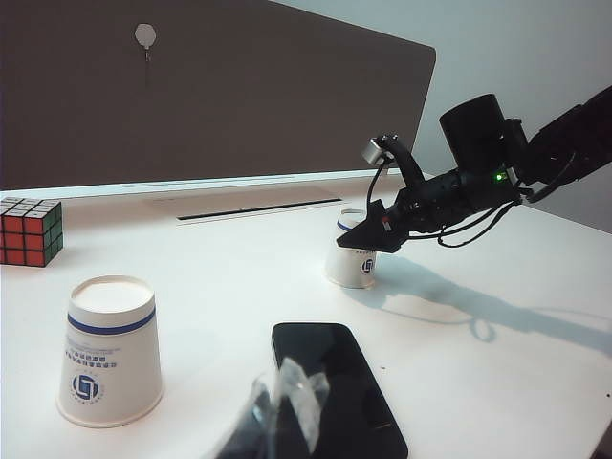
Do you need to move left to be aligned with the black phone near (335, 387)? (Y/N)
N.
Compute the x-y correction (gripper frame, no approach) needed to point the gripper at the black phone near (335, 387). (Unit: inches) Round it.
Right 1 in; down 8 in.
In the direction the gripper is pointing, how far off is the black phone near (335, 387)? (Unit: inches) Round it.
Around 7 in.
